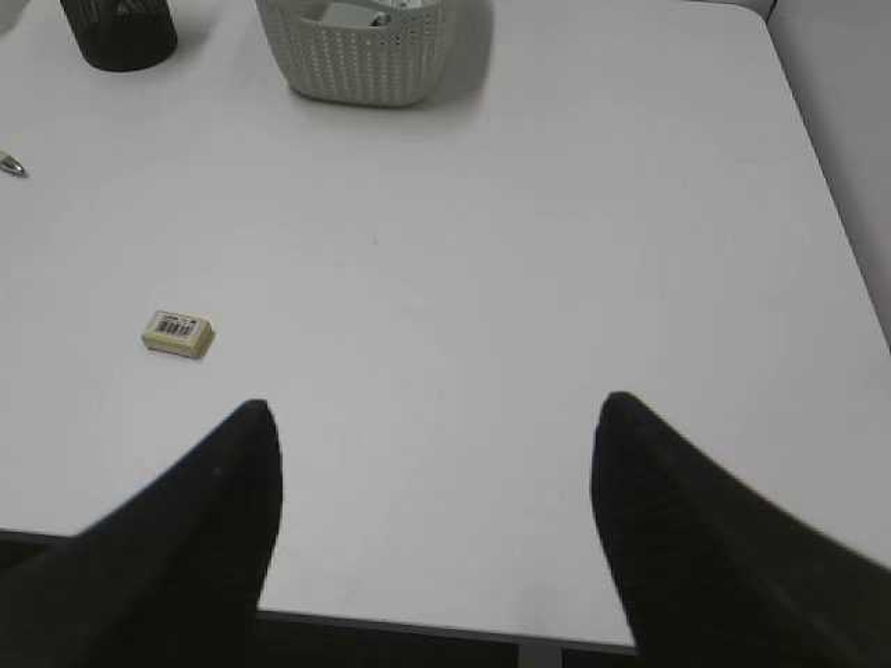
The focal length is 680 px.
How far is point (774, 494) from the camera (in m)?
0.354
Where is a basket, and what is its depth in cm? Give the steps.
Pixel: (369, 63)
Opposite edges: (272, 54), (451, 54)
Span in pixels = 451 − 272 = 179 px
Physical span ≈ 13.5 cm
Depth = focal length × physical span ÷ span in pixels = 680 × 13.5 ÷ 179 = 51.3 cm
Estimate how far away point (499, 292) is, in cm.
42.9
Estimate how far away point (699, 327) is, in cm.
41.7
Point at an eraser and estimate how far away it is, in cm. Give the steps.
Pixel: (177, 333)
Opposite edges: (174, 355), (182, 314)
Span in pixels = √((182 − 174)² + (355 − 314)²) = 42 px
Physical span ≈ 2.4 cm
Depth = focal length × physical span ÷ span in pixels = 680 × 2.4 ÷ 42 = 38.9 cm
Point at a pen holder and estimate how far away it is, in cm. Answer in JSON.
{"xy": [121, 31], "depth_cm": 53.9}
